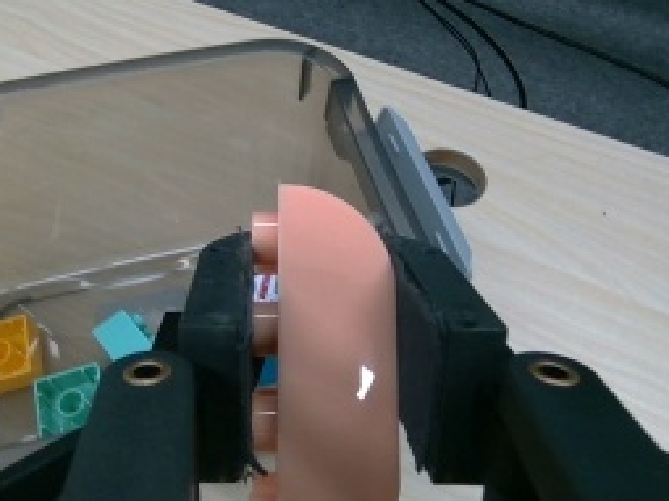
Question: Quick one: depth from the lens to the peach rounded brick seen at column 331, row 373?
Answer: about 8.7 cm

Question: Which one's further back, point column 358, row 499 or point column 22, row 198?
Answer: point column 22, row 198

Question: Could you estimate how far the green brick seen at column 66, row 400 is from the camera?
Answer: about 26.5 cm

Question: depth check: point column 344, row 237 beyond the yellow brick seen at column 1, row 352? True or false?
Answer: false

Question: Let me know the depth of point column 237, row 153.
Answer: about 29.2 cm

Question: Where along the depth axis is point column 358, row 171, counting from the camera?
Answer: about 23.5 cm

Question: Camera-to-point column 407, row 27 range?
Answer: about 145.4 cm

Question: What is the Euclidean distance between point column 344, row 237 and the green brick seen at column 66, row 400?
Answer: about 22.6 cm

